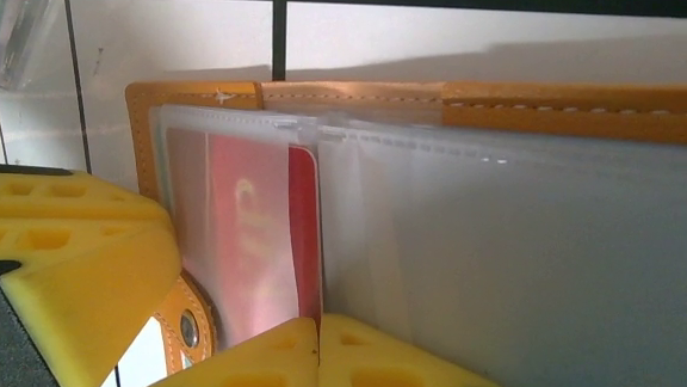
[request] If this photo were cut into a left photo and a right photo, which one, right or left, would the small snap button @ (190, 329) mostly be missing from?
1) left
2) right
[reply] 2
[request] If I add a logo on one half, which half keeps it off the small snap button @ (190, 329), right or left?
1) left
2) right
[reply] 2
